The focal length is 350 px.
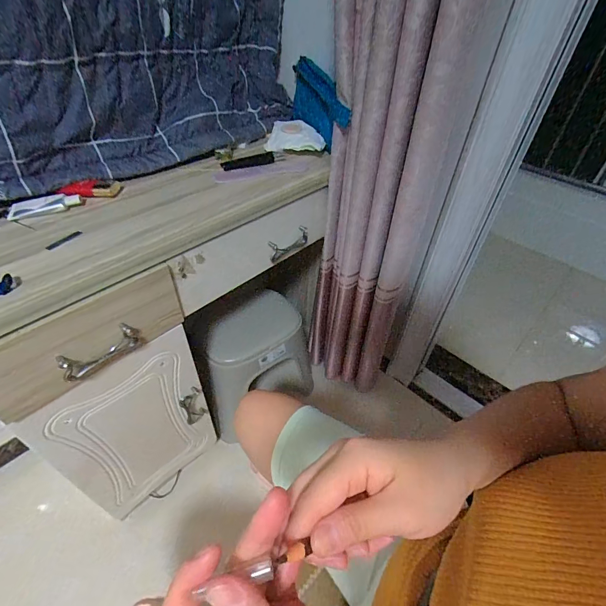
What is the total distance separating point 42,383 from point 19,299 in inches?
5.20

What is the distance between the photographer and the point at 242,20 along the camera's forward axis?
70.3 cm

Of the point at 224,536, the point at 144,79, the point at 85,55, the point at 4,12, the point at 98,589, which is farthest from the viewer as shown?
the point at 224,536

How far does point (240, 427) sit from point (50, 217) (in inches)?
18.88

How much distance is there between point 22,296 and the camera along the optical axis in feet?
1.57

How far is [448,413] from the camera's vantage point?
1134mm

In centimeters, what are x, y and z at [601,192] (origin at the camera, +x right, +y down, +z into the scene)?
(104.6, -38.9, 122.7)

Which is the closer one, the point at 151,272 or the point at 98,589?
the point at 151,272

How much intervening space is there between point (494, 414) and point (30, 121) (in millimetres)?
779

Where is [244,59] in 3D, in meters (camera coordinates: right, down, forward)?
(-0.127, -0.526, 0.756)

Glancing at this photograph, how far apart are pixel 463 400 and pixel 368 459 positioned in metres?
1.07

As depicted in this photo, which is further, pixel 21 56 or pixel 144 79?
pixel 144 79

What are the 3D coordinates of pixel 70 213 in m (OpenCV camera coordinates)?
(-0.403, -0.155, 0.607)

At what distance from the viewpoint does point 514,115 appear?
0.64 metres

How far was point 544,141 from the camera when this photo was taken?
129.3 cm

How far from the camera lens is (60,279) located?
0.51m

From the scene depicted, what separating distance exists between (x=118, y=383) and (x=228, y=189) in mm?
416

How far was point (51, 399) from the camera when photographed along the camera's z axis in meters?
0.55

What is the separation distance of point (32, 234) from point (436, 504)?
675 millimetres

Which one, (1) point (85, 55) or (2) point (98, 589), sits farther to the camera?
(2) point (98, 589)

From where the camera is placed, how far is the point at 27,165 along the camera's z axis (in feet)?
1.94

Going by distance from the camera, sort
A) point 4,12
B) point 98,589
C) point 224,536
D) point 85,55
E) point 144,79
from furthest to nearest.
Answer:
point 224,536
point 98,589
point 144,79
point 85,55
point 4,12

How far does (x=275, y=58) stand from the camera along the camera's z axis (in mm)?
771
